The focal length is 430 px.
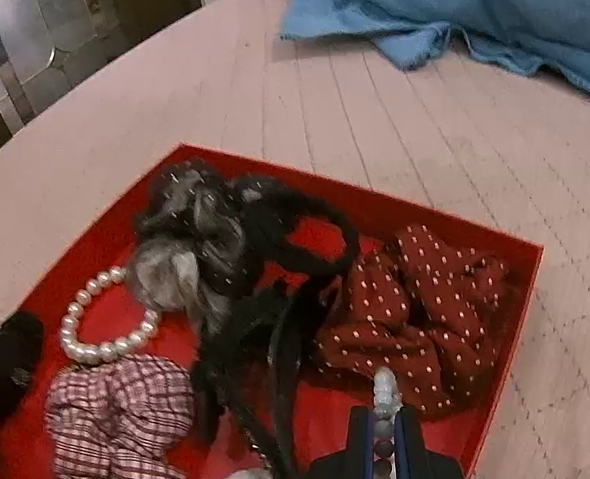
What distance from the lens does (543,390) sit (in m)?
0.17

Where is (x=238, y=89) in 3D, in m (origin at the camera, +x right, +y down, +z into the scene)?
(-0.061, -0.152, 0.418)

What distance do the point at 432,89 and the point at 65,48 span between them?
2.803ft

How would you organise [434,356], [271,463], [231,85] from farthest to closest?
[231,85]
[434,356]
[271,463]

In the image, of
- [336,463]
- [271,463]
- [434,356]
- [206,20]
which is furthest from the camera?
[206,20]

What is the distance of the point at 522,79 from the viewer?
0.38m

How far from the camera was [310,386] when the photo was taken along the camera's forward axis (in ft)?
0.61

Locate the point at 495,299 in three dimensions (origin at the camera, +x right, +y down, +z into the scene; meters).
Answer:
(0.089, 0.025, 0.176)

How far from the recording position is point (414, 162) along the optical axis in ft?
0.96

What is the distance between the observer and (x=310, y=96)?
1.254ft

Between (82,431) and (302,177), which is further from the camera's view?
(302,177)

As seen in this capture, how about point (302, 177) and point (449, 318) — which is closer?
point (449, 318)

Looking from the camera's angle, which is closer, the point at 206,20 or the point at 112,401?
the point at 112,401

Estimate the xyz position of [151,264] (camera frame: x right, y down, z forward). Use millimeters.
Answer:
(-74, 11, 212)

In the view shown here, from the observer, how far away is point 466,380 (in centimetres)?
15.5

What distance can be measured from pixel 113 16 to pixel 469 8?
843 millimetres

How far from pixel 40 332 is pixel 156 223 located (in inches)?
3.62

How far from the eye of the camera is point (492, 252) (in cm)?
19.1

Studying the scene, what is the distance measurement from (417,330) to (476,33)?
1.320 feet

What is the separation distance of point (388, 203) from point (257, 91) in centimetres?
24.3

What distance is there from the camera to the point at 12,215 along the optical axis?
353 millimetres

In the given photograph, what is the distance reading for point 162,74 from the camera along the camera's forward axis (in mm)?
496

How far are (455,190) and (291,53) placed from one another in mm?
289
